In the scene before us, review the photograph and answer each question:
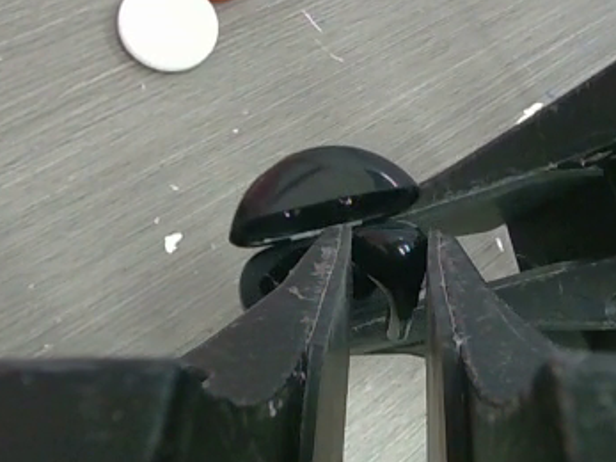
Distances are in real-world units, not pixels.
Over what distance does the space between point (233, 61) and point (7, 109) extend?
113mm

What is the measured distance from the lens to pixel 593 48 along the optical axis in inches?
18.26

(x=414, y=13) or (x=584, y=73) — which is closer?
(x=414, y=13)

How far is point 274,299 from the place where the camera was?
107mm

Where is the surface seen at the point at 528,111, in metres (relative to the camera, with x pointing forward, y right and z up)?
(0.431, 0.142, 0.077)

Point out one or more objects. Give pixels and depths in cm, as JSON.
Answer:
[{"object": "tiny black earbud", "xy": [393, 253], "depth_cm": 14.4}, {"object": "lid", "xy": [325, 196], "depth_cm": 15.9}]

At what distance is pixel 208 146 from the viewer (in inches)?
14.30

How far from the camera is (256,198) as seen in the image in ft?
0.53

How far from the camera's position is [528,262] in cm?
22.1

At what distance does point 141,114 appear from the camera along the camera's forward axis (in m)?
0.36

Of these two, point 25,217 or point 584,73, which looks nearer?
point 25,217

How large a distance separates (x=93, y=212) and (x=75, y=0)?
11.2 cm

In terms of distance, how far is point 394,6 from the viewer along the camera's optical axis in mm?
420

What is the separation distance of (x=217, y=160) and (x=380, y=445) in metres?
0.16

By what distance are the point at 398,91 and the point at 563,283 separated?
258mm

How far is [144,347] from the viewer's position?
0.33 m

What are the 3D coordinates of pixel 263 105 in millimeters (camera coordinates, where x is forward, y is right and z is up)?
(378, -24, 68)

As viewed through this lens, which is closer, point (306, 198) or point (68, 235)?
point (306, 198)
